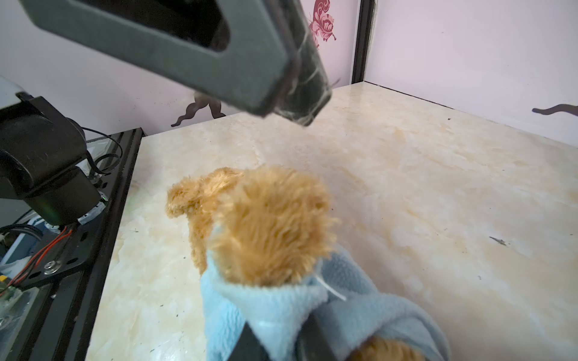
Depth of the surface at column 346, row 124 from the viewer?
a) 466 millimetres
b) 932 millimetres
a

Tell me the distance between the surface at column 456, row 300 and the surface at column 366, row 20.
a) 223 millimetres
b) 494 millimetres
c) 737 millimetres
d) 332 millimetres
c

Compute the depth of the surface at column 352, row 165 in camera coordinates.
a) 348 millimetres
b) 496 millimetres
a

